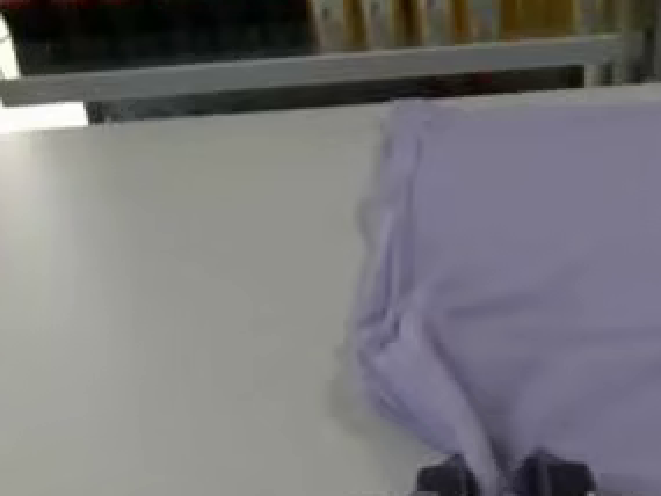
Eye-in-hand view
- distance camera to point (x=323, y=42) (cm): 113.0
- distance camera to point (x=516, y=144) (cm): 48.7
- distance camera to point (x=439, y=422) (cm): 25.1
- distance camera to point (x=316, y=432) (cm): 27.5
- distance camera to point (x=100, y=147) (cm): 58.3
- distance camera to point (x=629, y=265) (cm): 34.4
